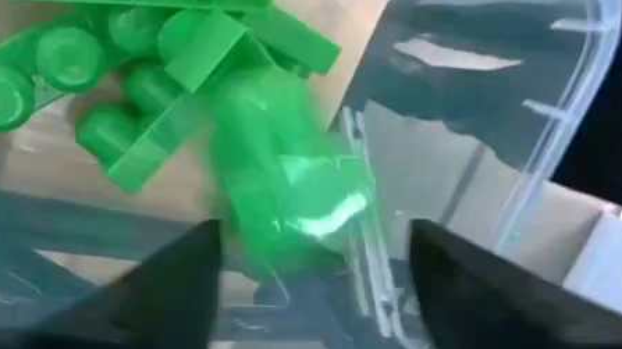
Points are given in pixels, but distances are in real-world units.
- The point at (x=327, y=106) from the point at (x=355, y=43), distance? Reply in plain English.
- The distance is about 4.6 cm.
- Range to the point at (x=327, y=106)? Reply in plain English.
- Somewhere near 31.2 cm.
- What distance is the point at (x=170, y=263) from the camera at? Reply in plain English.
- It's roughly 7.8 cm from the lens.
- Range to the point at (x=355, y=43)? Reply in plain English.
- Close to 30.6 cm.
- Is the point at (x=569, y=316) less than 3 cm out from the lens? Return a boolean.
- false
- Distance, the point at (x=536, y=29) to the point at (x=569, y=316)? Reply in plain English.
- Approximately 17.9 cm.
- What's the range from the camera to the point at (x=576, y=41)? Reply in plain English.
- Roughly 18.6 cm.
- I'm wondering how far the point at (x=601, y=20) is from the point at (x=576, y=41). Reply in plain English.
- Approximately 1.1 cm.
